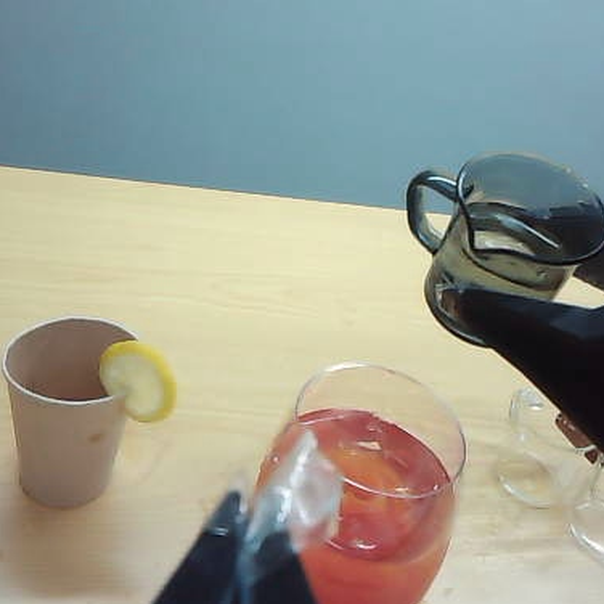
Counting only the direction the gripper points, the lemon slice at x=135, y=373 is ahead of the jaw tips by 24.1cm.
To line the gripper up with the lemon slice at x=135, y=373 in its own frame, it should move 9.2cm to the left and 17.9cm down.
